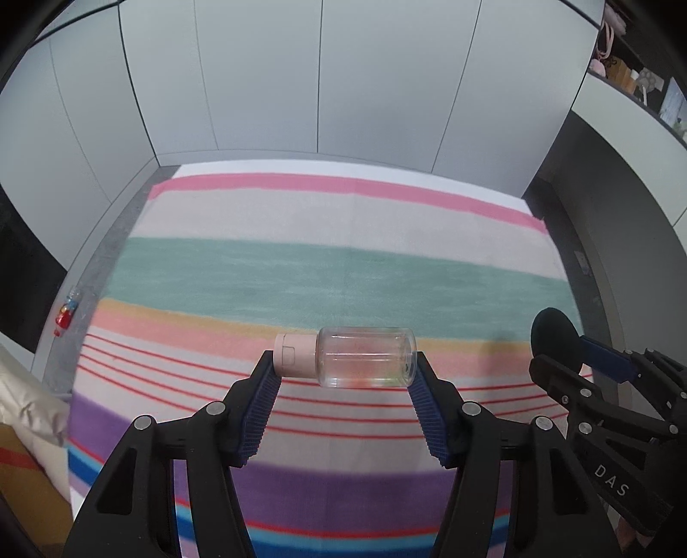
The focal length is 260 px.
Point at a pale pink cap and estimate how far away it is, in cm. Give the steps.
Position in the image: (294, 357)
Endpoints: (294, 377), (295, 334)
Apparent size = √((295 - 294)² + (377 - 334)²) = 43 px
Physical size ≈ 1.9 cm
Depth = focal length × physical size / apparent size = 260 × 1.9 / 43 = 11.5 cm
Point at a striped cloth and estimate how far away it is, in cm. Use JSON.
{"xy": [239, 253], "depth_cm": 24.2}
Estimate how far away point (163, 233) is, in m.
0.250
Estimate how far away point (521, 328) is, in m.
0.220
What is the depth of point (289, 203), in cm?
28.0
